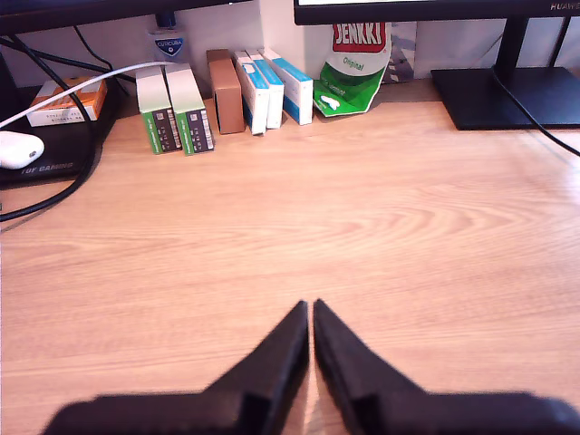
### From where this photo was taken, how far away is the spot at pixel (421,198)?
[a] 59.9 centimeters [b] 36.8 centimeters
[b] 36.8 centimeters

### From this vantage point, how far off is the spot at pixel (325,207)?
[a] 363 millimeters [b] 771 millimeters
[a] 363 millimeters

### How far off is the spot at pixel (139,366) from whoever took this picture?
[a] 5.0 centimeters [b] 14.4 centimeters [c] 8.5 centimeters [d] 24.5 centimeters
[d] 24.5 centimeters

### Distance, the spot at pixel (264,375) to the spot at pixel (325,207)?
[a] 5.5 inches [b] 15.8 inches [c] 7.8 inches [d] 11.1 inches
[d] 11.1 inches

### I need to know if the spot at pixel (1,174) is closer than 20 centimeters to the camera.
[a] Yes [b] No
[b] No

